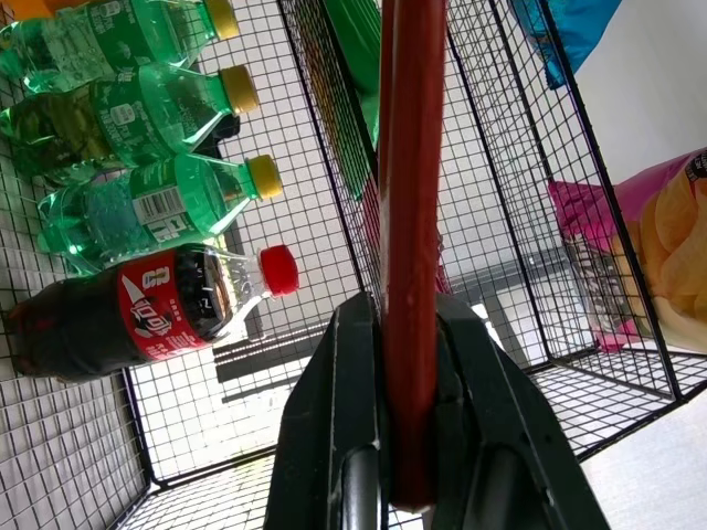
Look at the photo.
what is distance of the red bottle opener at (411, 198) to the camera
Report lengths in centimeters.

6.0 centimeters.

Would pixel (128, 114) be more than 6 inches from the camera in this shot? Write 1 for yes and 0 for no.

1

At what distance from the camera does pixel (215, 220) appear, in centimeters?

29.2 centimeters.

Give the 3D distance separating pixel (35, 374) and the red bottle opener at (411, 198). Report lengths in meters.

0.253 meters.

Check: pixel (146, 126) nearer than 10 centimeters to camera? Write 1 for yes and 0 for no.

0

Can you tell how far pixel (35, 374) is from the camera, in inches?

9.0 inches.

